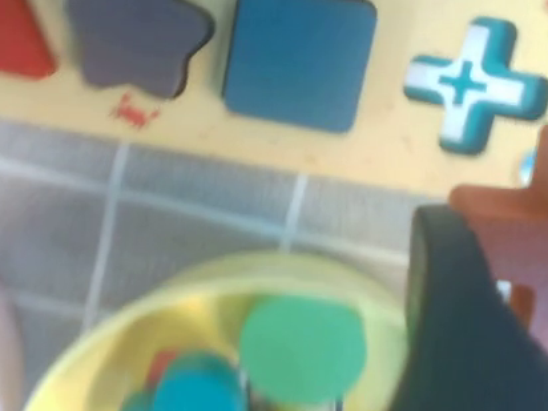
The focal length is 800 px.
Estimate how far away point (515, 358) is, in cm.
7.6
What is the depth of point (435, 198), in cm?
21.0
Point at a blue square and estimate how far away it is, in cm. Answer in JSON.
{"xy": [301, 40], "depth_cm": 19.3}
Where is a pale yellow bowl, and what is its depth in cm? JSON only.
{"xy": [200, 309], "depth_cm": 22.2}
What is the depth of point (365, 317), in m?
0.21
